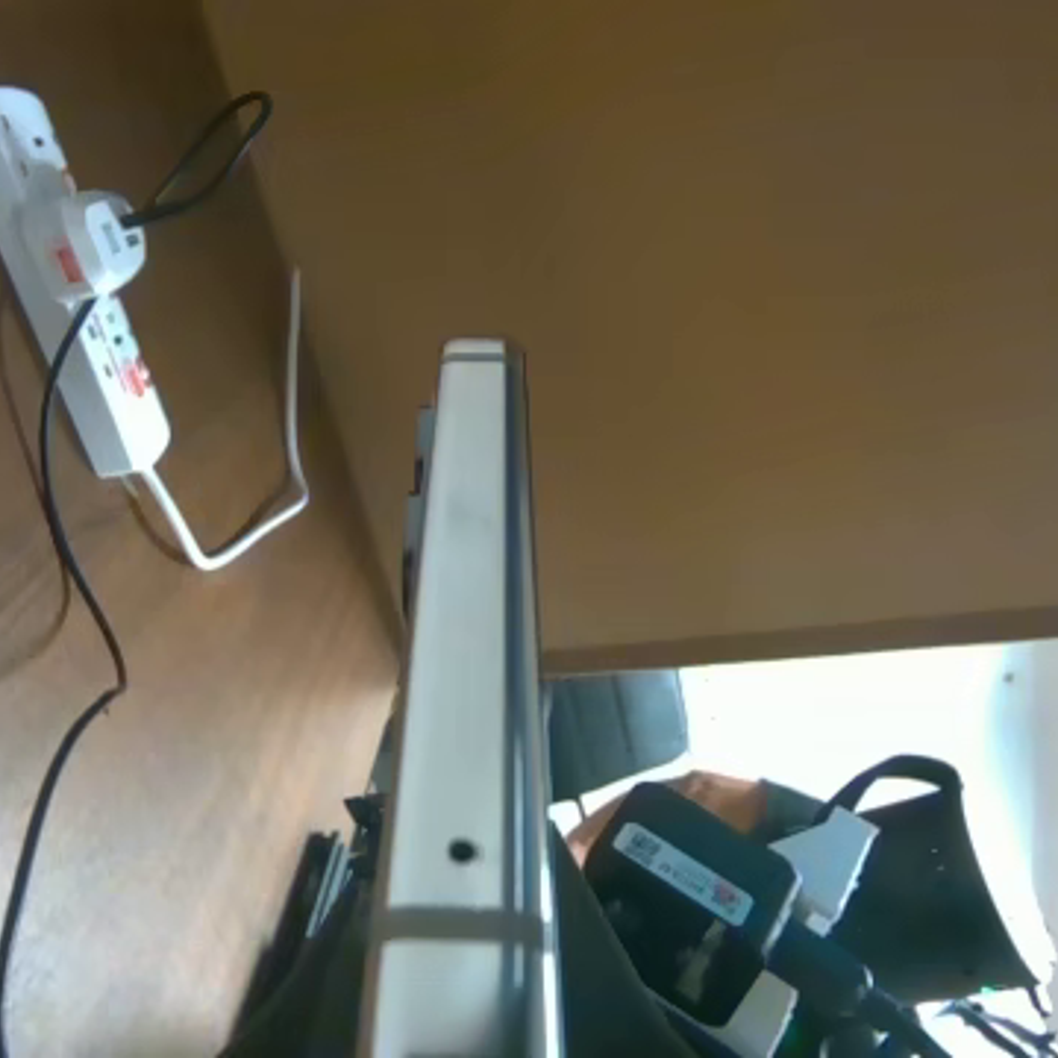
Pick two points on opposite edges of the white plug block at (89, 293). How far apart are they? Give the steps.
Physical span: about 20.5 cm
Opposite edges: (4, 88), (158, 457)
Span in the image = sqrt((158 - 4)^2 + (457 - 88)^2) = 400 px
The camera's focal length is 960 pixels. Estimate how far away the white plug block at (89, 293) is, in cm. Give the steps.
Distance = focal length * physical span / span in the image = 960 * 20.5 / 400 = 49.2 cm
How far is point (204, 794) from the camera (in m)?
0.597
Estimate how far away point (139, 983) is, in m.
0.503
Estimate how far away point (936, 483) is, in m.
0.871
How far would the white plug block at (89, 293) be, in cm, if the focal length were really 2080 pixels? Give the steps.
Distance = focal length * physical span / span in the image = 2080 * 20.5 / 400 = 106.6 cm
